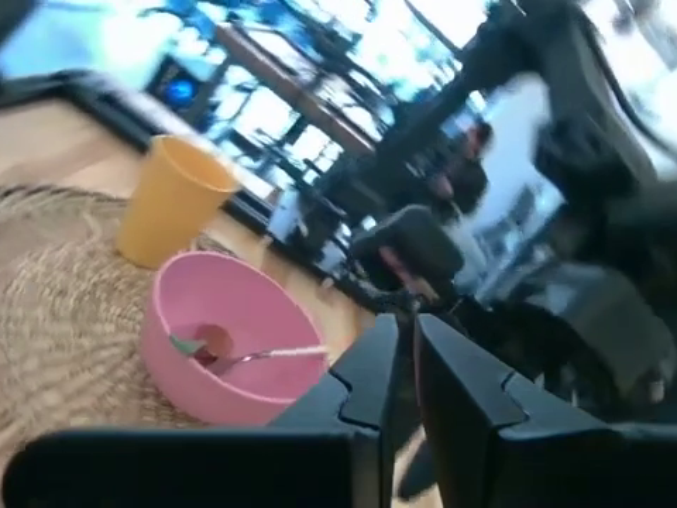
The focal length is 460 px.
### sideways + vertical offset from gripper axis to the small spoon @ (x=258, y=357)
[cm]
10.7 cm left / 16.5 cm down

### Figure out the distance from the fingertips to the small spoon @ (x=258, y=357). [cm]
32.0 cm

